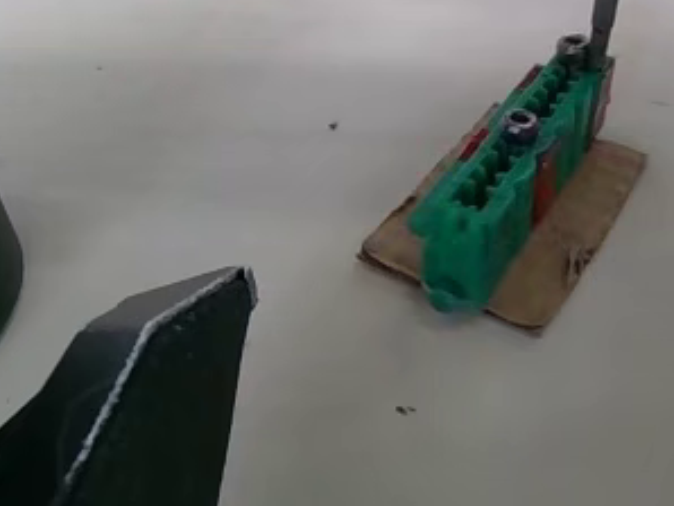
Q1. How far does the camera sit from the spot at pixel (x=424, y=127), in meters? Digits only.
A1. 0.147

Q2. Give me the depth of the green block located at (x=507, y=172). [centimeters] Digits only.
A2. 11.5

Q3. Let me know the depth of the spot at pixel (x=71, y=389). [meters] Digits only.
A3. 0.072

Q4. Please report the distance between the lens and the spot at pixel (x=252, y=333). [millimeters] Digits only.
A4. 118

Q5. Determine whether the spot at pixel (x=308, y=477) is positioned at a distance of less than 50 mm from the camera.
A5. No.

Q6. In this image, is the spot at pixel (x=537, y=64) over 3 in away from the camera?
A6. Yes.

